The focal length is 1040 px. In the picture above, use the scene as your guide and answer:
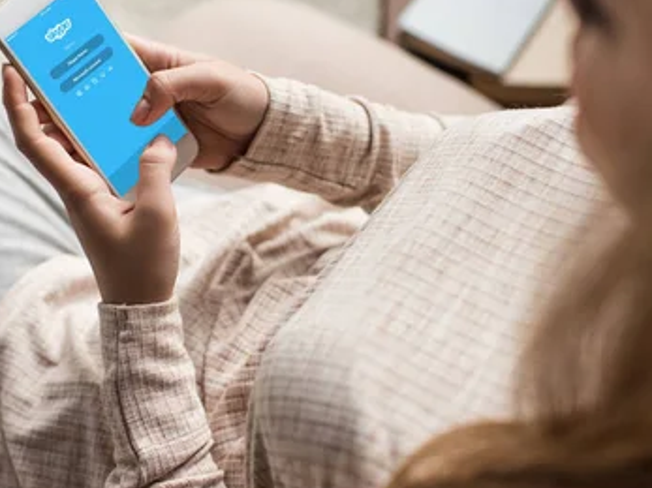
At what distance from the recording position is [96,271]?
678mm

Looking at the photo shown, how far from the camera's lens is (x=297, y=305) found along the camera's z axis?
68 centimetres

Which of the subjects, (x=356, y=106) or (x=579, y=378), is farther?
(x=356, y=106)

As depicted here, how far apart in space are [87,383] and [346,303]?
0.74 ft

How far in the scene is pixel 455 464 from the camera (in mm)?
480

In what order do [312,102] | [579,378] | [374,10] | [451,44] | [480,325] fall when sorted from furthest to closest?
[374,10] → [451,44] → [312,102] → [480,325] → [579,378]

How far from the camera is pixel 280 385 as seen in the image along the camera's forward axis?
56cm

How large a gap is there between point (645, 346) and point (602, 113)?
0.10 meters

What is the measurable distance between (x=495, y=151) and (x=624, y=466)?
292mm

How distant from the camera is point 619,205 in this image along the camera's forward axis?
484 mm

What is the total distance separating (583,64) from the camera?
1.54 ft

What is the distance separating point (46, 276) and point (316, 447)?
334 millimetres

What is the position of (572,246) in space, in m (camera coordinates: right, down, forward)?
(0.12, 0.00, 0.51)

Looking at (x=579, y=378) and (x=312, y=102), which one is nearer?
(x=579, y=378)

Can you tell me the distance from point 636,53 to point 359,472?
0.24 meters

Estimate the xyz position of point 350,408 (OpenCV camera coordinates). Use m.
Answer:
(0.01, 0.08, 0.54)

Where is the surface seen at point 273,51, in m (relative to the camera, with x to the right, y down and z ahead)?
(-0.05, -0.19, 1.01)

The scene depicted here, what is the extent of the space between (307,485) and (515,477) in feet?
0.46

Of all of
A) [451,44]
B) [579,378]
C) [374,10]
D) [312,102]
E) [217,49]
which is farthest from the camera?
[374,10]

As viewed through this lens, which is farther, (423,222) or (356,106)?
(356,106)

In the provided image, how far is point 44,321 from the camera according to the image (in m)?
0.77

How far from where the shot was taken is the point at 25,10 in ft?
2.38

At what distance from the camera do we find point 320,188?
82 centimetres
